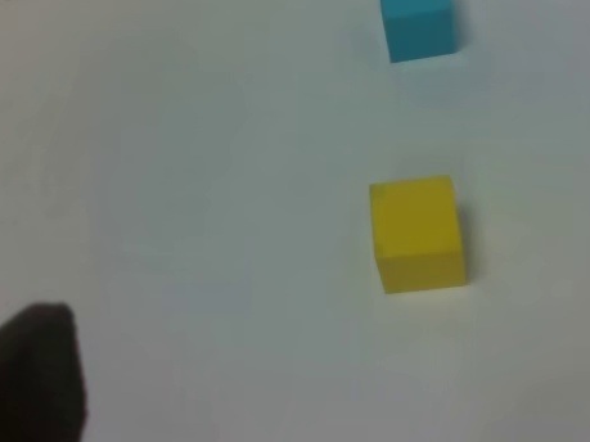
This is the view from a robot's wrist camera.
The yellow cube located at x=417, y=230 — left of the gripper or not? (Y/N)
N
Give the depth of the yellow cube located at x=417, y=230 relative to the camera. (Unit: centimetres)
approx. 34.6 centimetres
